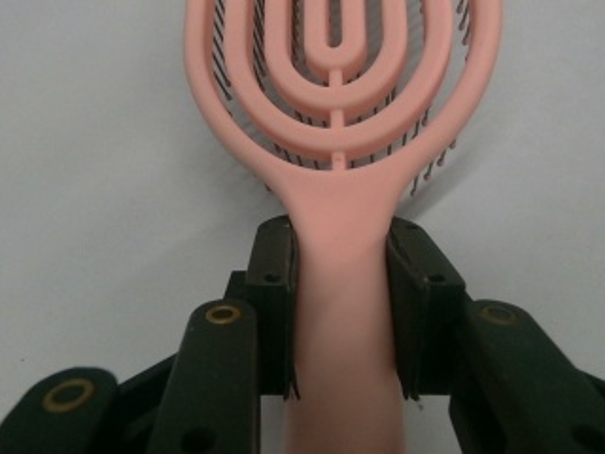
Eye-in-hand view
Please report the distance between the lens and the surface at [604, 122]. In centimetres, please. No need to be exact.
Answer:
About 12 centimetres
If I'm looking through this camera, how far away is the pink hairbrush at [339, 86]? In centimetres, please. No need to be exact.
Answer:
About 8 centimetres
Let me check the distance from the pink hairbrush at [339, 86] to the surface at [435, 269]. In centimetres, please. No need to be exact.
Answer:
About 4 centimetres
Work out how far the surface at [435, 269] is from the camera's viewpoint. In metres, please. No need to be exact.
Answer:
About 0.07 metres
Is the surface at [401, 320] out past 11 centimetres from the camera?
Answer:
No
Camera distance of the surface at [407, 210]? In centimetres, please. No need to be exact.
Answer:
About 12 centimetres
